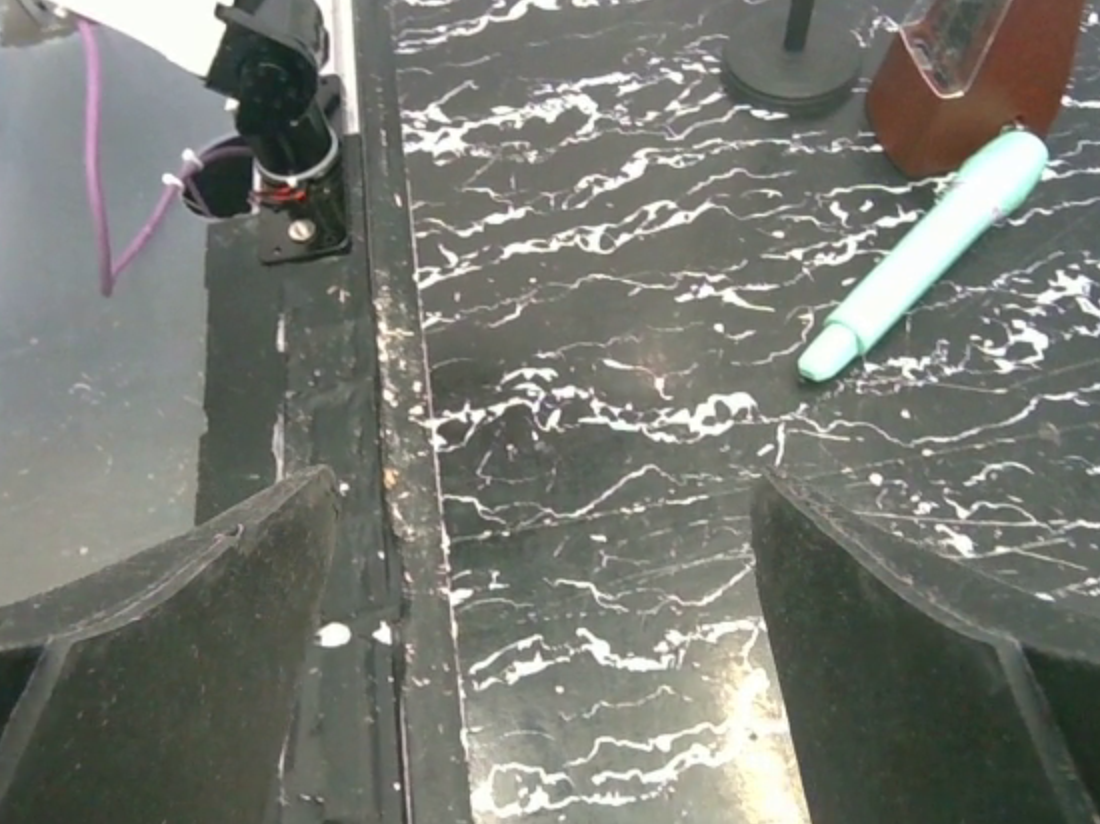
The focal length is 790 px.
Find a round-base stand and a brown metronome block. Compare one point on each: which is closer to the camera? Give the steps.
Round-base stand: at (811, 81), depth ≈ 60.4 cm
Brown metronome block: at (979, 61), depth ≈ 49.4 cm
Comparison: 49.4 < 60.4
Answer: brown metronome block
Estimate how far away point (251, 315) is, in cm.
56.3
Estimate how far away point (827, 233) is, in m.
0.55
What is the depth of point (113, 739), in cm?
7.5
